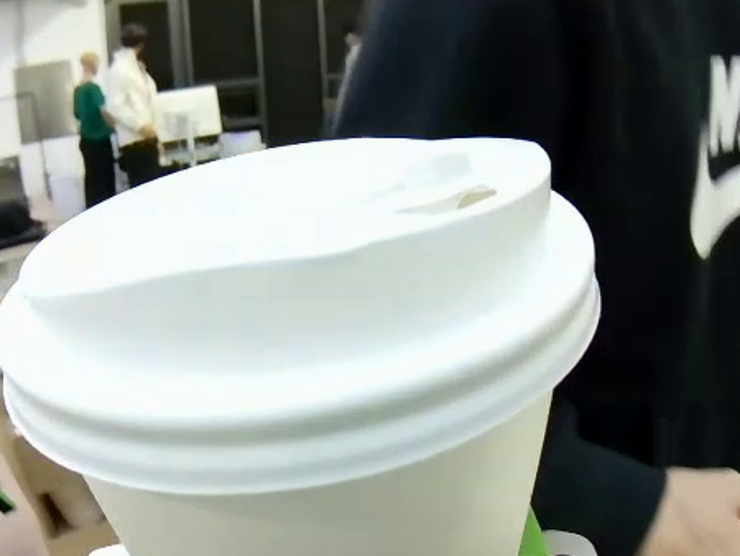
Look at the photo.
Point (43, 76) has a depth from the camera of 5.2 m.
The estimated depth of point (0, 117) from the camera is 5.1 m.
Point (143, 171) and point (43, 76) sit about 2.3 m from each other.
